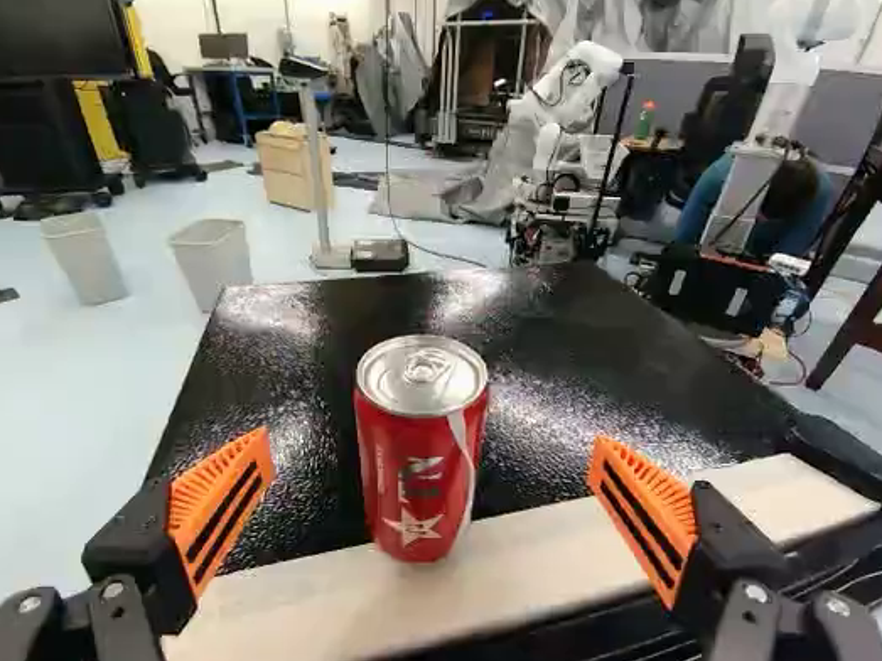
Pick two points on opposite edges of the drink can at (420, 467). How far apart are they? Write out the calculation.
True span: about 11.6 cm
Opposite edges: (420, 336), (420, 562)
Span in the image = 562 - 336 = 226 px
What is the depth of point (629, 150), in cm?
239.6
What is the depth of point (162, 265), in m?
2.428
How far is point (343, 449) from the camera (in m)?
0.279
